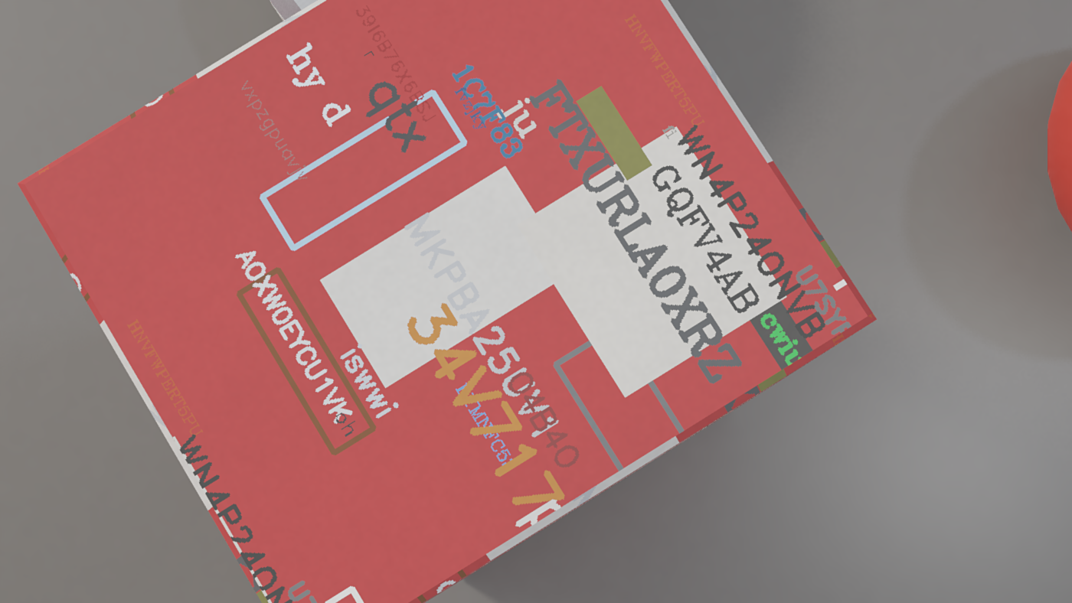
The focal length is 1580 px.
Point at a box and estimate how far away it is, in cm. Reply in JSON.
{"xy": [438, 276], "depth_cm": 17.0}
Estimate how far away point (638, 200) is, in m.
0.170
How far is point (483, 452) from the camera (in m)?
0.168
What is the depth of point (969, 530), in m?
0.349
